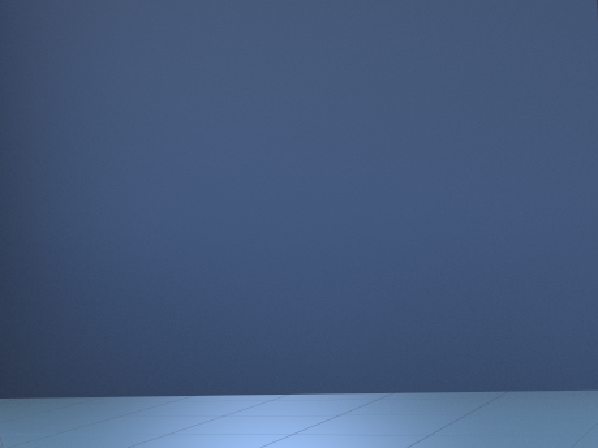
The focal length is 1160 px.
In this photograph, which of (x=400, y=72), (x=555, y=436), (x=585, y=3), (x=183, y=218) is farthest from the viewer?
(x=183, y=218)

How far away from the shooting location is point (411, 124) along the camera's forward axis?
3.89 m

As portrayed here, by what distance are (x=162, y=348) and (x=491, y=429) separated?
1618 mm

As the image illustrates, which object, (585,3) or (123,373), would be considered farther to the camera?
(123,373)

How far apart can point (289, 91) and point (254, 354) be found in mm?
939

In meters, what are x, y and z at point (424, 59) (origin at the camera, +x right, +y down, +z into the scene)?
(0.41, -0.54, 3.87)

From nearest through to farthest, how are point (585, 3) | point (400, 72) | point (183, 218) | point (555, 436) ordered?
point (555, 436) < point (585, 3) < point (400, 72) < point (183, 218)

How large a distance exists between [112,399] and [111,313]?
1.07 feet

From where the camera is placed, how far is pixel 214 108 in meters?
4.18

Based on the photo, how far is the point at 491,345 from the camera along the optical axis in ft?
12.4

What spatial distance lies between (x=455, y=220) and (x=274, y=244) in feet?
2.16

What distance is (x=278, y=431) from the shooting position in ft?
10.5

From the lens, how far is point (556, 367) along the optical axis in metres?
3.69

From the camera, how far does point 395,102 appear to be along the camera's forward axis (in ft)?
12.8

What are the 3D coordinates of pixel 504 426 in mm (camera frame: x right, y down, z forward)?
(539, 532, 3036)

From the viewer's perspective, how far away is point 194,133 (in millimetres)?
4212

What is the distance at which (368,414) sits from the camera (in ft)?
11.2

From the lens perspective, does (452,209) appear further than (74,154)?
No

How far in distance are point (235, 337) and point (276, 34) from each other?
3.56ft

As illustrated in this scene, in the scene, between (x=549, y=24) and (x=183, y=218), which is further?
(x=183, y=218)

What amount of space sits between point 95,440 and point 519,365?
1.39m

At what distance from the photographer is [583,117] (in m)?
3.67

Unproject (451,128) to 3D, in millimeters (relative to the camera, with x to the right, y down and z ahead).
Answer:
(497, -312, 3832)
